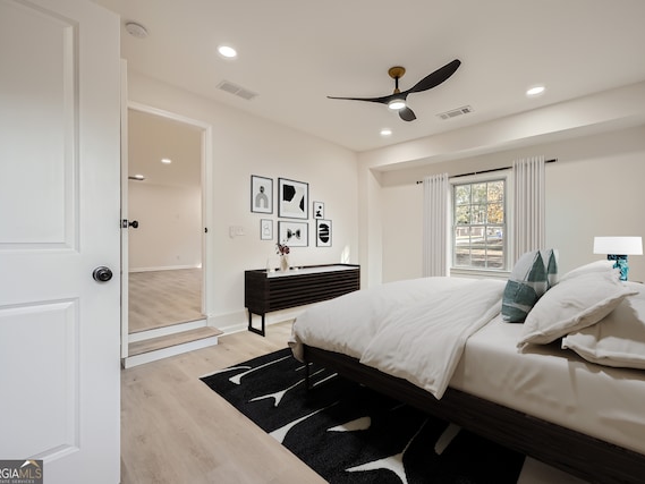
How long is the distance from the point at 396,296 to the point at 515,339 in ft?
2.74

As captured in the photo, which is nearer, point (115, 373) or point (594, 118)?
point (115, 373)

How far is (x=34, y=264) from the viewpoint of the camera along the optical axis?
113cm

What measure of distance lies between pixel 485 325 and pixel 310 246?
130 inches

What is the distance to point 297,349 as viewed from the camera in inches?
82.5

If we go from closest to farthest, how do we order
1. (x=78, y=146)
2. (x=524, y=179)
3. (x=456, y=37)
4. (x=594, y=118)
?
(x=78, y=146) < (x=456, y=37) < (x=594, y=118) < (x=524, y=179)

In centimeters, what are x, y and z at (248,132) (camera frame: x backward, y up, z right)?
(-382, 145, -96)

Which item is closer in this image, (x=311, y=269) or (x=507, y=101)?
(x=507, y=101)

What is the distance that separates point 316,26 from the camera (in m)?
2.23

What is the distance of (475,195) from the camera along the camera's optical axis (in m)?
4.51

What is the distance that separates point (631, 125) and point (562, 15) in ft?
6.92

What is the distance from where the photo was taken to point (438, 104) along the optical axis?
341 centimetres

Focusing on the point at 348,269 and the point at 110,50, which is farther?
the point at 348,269

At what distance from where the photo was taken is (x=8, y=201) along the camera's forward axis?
43.8 inches

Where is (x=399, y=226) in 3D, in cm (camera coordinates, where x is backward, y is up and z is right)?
(-530, 29, 145)

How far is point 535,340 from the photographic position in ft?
3.74

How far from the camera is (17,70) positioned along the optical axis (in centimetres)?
112

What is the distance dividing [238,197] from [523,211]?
382cm

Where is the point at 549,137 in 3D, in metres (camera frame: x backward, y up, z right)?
(-3.51, 1.32, 2.88)

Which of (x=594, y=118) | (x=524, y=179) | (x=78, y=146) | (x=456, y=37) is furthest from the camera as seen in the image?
(x=524, y=179)

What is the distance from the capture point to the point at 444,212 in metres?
4.62

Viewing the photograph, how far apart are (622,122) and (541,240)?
4.96 feet

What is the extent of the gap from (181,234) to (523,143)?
29.2 ft
